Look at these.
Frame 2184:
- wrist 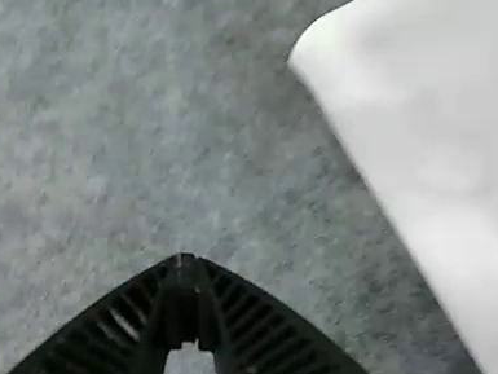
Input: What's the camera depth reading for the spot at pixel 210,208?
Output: approximately 18.3 cm
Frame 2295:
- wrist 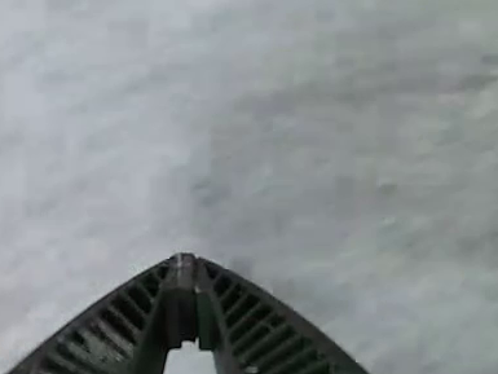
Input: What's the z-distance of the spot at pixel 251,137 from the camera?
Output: approximately 13.2 cm
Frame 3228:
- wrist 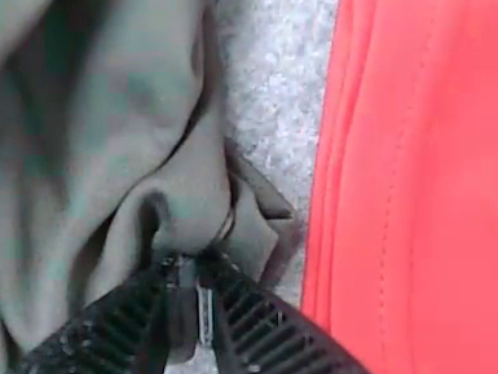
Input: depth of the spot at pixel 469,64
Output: approximately 11.6 cm
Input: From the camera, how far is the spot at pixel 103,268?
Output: approximately 11.4 cm
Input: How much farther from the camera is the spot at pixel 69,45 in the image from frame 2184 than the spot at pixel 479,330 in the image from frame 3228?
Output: 5.8 cm
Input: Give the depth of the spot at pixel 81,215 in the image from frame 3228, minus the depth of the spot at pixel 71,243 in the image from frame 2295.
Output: -2.7 cm
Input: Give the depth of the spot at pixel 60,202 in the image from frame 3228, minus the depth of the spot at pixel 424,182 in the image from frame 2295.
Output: -2.3 cm
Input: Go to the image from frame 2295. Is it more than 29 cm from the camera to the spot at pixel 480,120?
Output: no
